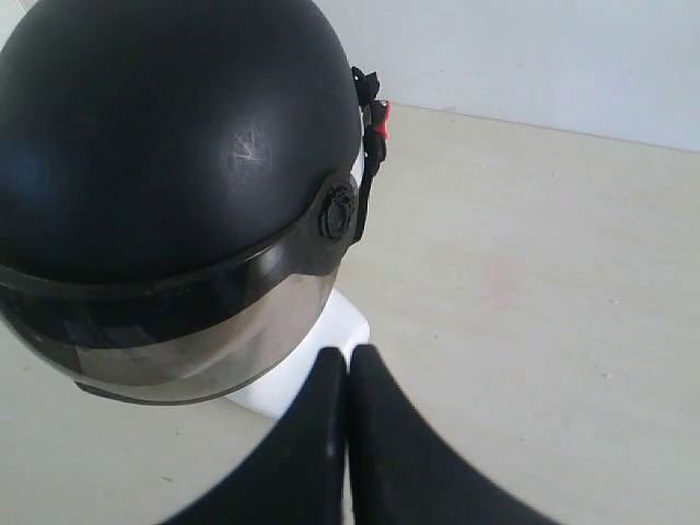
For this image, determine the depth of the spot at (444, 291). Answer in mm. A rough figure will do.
Depth: 598mm.
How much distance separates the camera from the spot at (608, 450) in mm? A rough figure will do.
It's roughly 476mm from the lens.
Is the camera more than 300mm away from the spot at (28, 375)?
Yes
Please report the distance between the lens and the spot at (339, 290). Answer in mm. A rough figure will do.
Roughly 617mm from the viewpoint.
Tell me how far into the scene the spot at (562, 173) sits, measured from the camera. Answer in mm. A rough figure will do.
Somewhere near 684mm.
